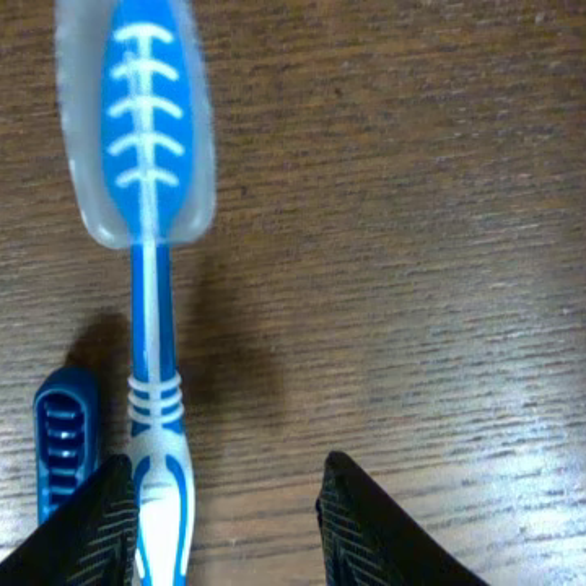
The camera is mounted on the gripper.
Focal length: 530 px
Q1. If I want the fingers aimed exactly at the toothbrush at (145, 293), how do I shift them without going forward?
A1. Left 0.01 m / up 0.03 m.

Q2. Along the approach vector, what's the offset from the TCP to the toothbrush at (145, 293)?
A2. 0.01 m.

